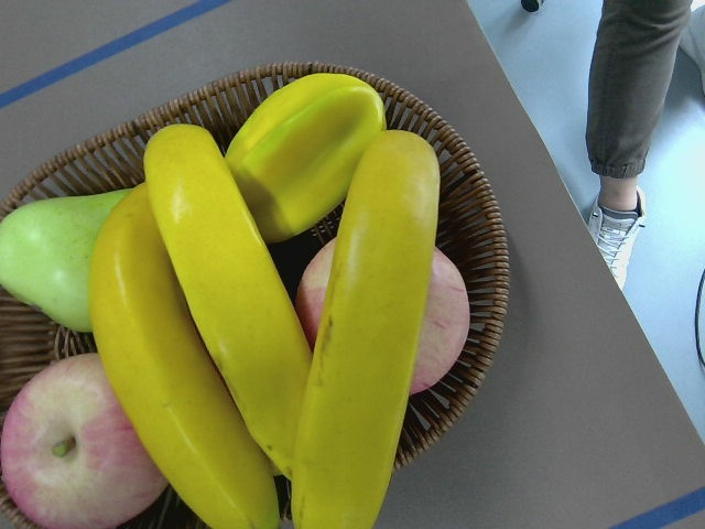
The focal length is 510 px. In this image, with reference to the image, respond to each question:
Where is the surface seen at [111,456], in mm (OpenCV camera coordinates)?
(-108, 87, 227)

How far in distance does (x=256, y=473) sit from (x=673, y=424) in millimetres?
227

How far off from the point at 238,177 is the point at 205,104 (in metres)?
0.072

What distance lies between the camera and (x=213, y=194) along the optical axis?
21.1 centimetres

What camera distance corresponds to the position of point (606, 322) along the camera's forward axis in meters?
0.291

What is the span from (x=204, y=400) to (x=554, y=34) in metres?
1.264

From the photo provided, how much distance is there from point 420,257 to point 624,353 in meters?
0.170

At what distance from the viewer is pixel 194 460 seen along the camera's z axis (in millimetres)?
207

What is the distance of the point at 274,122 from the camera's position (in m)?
0.247

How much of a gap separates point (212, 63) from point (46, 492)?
0.867 ft

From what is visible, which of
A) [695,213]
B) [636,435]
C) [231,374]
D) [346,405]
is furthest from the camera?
[695,213]

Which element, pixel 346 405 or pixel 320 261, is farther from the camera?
pixel 320 261

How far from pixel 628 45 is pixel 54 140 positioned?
86.5 centimetres

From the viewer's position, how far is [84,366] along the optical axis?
24.1 cm

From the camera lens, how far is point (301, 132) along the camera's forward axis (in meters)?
0.245

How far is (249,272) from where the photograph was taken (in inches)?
8.07

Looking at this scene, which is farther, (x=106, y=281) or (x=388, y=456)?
(x=106, y=281)

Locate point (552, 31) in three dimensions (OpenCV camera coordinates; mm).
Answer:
(469, -544, 1192)

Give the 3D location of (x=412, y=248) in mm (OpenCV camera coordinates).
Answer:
(22, -5, 189)

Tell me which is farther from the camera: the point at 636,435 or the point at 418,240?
the point at 636,435

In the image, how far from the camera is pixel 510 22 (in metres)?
1.206

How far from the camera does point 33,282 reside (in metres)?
0.252

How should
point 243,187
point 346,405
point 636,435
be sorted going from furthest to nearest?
1. point 636,435
2. point 243,187
3. point 346,405
